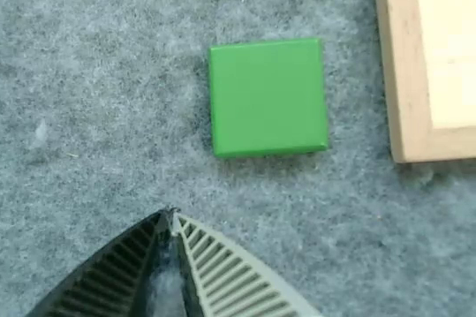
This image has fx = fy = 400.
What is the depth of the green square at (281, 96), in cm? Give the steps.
Real size ≈ 3.4 cm
Endpoints: (210, 100), (324, 94)
Size in the image = √((324 - 210)² + (100 - 94)²) = 114 px
Distance = focal length · real size / size in the image = 400 · 3.4 / 114 = 11.9 cm
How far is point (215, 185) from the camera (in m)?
0.131
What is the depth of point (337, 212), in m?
0.127
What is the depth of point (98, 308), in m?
0.087
